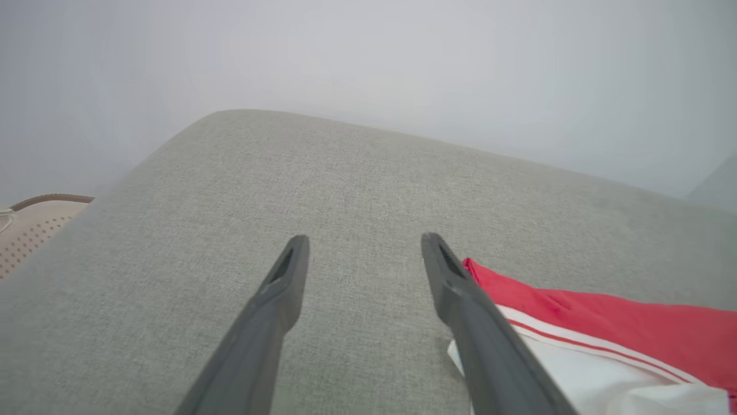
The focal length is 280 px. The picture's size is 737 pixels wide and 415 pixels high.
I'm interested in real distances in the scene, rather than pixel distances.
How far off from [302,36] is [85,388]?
0.48 metres

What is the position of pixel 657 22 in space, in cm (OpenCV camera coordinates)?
(43.1, -25.9, 38.5)

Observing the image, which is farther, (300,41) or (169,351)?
(300,41)

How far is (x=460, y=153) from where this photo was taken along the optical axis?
0.37 metres

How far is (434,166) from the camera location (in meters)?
0.33

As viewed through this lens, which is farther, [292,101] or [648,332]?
[292,101]

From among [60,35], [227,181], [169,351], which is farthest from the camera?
[60,35]

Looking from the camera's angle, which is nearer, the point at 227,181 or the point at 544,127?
the point at 227,181

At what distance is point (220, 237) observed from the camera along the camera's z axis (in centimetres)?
23.5

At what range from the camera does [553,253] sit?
0.820 feet

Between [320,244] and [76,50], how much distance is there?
584mm

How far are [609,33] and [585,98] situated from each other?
0.11 m

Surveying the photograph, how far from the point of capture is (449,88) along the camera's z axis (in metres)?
0.49

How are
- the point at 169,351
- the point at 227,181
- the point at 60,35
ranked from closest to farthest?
the point at 169,351 → the point at 227,181 → the point at 60,35

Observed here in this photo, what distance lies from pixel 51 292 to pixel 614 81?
0.74 m

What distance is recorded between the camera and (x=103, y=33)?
440 mm

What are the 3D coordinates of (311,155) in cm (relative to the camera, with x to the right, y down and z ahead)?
(-6.4, -4.9, 33.2)

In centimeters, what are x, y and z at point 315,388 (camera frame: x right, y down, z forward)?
(-2.9, 11.1, 16.1)

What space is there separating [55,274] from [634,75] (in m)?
0.76

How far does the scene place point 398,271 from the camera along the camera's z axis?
22.0 centimetres

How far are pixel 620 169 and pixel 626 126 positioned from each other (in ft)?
0.32

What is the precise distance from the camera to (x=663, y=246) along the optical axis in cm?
27.3

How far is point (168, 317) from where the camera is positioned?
18.4 cm
